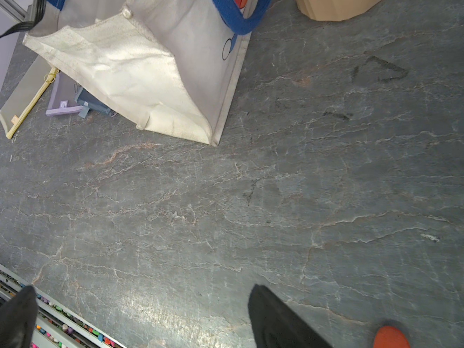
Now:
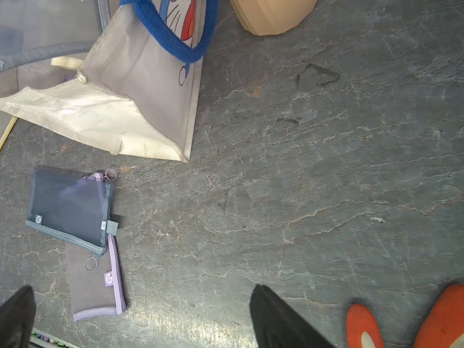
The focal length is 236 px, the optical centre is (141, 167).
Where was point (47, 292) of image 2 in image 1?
[53, 255]
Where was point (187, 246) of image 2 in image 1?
[203, 233]
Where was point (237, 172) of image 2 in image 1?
[270, 163]
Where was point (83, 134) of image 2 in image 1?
[112, 99]
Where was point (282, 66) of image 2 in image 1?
[339, 56]
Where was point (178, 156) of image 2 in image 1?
[207, 139]
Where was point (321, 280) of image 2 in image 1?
[349, 293]
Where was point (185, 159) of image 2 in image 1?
[213, 143]
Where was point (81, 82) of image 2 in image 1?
[124, 17]
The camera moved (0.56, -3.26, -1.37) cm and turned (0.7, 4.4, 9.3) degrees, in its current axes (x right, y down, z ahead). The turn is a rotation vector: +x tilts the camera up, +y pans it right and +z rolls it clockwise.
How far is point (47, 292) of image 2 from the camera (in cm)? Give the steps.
Match in image 1: (53, 255)
Lens distortion: small, but non-square pixels can throw off triangulation
Depth: about 46.5 cm
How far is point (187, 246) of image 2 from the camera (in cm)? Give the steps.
Match in image 1: (203, 233)
Lens distortion: small, but non-square pixels can throw off triangulation
Depth: about 35.5 cm
